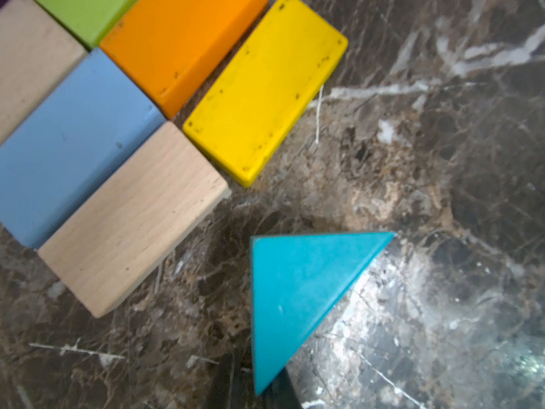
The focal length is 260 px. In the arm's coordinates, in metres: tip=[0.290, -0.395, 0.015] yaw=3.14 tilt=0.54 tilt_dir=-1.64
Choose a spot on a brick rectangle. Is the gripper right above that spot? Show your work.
Brick rectangle: pixel (64, 149)
Where the gripper would land: (250, 361)
Gap right in the picture ≈ -0.062 m
Gap up in the picture ≈ 0.072 m
Picture right, in the arm's axes = (cos(yaw), sin(yaw)) = (cos(3.14), sin(3.14)) = (-1.000, 0.002)
Picture up, in the arm's axes = (-sin(yaw), cos(yaw)) = (-0.002, -1.000)
Move = gap right × picture right + gap up × picture up = -0.062 × (-1.000, 0.002) + 0.072 × (-0.002, -1.000) = (0.062, -0.072) m
Target = tip + move = (0.290, -0.395) + (0.062, -0.072) = (0.352, -0.467) m
Distance to move = √(0.062² + (-0.072)²) = 0.095 m
Lined up (within 0.02 m)? 0.095 ≥ 0.02, so no
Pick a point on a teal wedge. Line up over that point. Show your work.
Teal wedge: pixel (301, 293)
Where the gripper would land: (250, 361)
Gap right in the picture ≈ 0.013 m
Gap up in the picture ≈ 0.030 m
Picture right, in the arm's axes = (cos(yaw), sin(yaw)) = (cos(3.14), sin(3.14)) = (-1.000, 0.002)
Picture up, in the arm's axes = (-sin(yaw), cos(yaw)) = (-0.002, -1.000)
Move = gap right × picture right + gap up × picture up = 0.013 × (-1.000, 0.002) + 0.030 × (-0.002, -1.000) = (-0.013, -0.030) m
Target = tip + move = (0.290, -0.395) + (-0.013, -0.030) = (0.277, -0.425) m
Distance to move = √((-0.013)² + (-0.030)²) = 0.033 m
Lined up before moving (within 0.02 m)? 0.033 ≥ 0.02, so no
